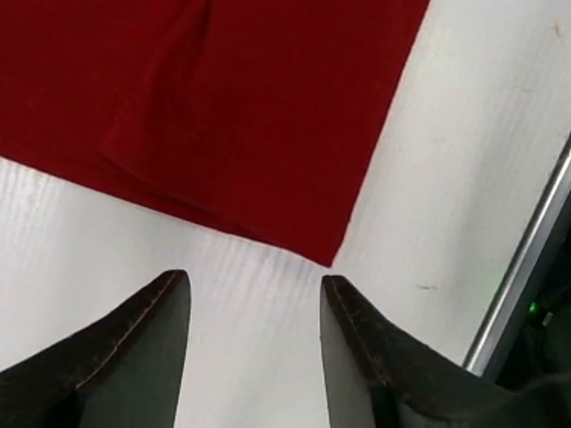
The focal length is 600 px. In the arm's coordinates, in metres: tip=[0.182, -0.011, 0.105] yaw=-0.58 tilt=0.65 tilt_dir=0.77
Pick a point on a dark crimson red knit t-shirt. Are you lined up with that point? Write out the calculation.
Dark crimson red knit t-shirt: at (172, 28)
Where the gripper would land if lowered straight down: (226, 206)
Gap right in the image ≈ -0.018 m
Gap up in the image ≈ 0.067 m
Image right, in the arm's axes = (cos(yaw), sin(yaw)) = (cos(-0.58), sin(-0.58)) = (0.836, -0.548)
Image up, in the arm's axes = (-sin(yaw), cos(yaw)) = (0.548, 0.836)
Move = gap right × image right + gap up × image up = -0.018 × (0.836, -0.548) + 0.067 × (0.548, 0.836) = (0.022, 0.066) m
New position = tip + move = (0.182, -0.011) + (0.022, 0.066) = (0.204, 0.055) m
Distance to move = √(0.022² + 0.066²) = 0.070 m
Lined up (within 0.02 m)? 0.070 ≥ 0.02, so no
